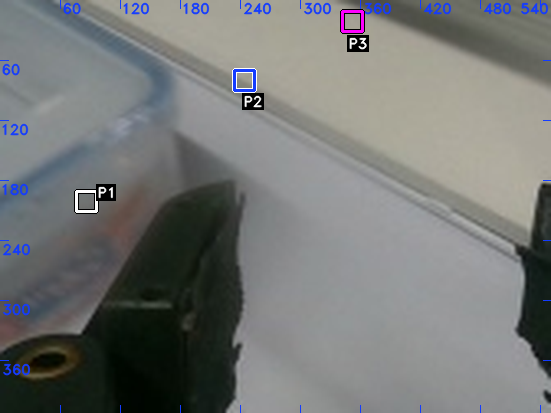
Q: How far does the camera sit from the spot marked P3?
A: 33.6 cm.
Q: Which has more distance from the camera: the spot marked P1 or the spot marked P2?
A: The spot marked P2.
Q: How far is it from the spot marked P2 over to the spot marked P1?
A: 12.2 cm.
